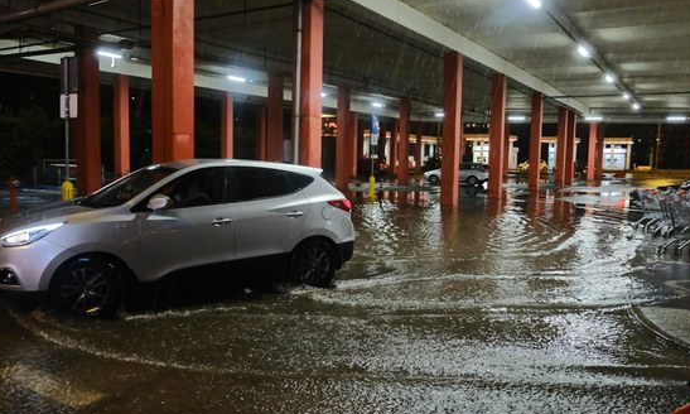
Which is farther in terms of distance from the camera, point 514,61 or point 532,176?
point 532,176

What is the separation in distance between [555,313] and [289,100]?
109ft

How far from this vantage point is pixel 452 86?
2218 centimetres

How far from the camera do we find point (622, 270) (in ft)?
32.2

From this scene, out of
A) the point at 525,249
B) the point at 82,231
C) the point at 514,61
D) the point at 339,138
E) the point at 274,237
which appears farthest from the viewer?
the point at 339,138

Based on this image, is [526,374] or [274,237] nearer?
[526,374]

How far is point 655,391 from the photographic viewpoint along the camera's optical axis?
15.9 ft

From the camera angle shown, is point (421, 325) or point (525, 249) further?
point (525, 249)

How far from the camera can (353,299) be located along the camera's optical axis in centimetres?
752

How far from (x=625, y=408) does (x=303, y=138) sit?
35.1ft

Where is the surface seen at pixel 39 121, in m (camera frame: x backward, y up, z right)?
(-33.86, 4.77, -17.12)

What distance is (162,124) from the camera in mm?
10970

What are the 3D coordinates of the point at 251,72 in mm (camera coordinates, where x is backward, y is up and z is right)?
(-29264, 6463, -4495)

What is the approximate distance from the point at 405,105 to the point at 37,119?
21.4m

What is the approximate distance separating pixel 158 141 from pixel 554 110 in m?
43.3

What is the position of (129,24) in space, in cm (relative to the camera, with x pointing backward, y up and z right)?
(-1997, 600, -711)

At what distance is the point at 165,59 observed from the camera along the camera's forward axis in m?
10.8

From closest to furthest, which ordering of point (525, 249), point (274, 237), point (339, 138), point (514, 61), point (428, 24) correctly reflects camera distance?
point (274, 237) < point (525, 249) < point (428, 24) < point (514, 61) < point (339, 138)

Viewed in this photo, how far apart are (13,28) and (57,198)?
6147 millimetres

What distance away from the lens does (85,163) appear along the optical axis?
66.9ft

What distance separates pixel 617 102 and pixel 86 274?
138ft

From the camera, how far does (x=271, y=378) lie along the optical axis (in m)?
4.91

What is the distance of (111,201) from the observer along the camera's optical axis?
6987 mm
